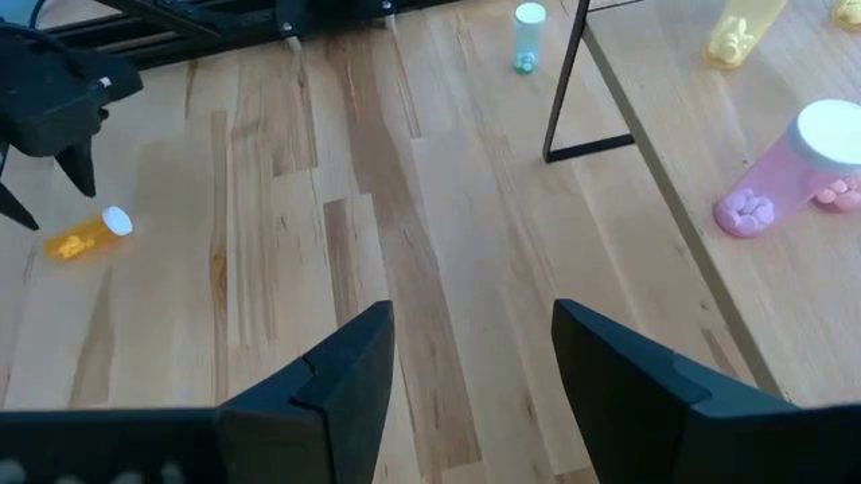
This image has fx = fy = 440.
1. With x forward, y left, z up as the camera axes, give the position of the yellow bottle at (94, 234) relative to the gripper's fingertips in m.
0.264, 0.310, 0.025
